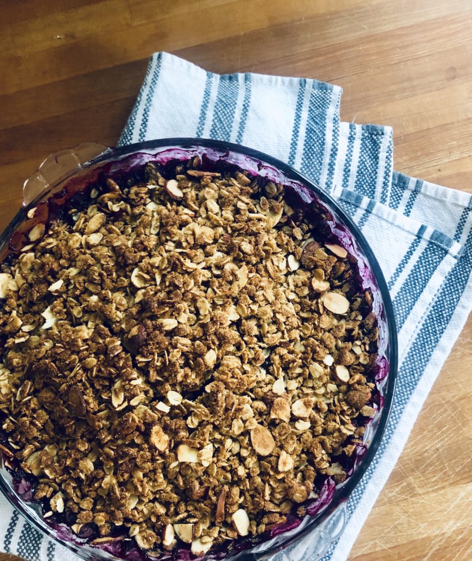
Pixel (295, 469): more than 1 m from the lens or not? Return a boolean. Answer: false
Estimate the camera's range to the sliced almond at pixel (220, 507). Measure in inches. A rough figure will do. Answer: 19 in from the camera.
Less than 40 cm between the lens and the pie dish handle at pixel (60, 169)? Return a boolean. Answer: false
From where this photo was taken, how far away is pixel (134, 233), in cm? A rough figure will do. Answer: Looks like 52 cm.
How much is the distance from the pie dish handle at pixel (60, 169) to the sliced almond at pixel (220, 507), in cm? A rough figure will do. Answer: Close to 24 cm.
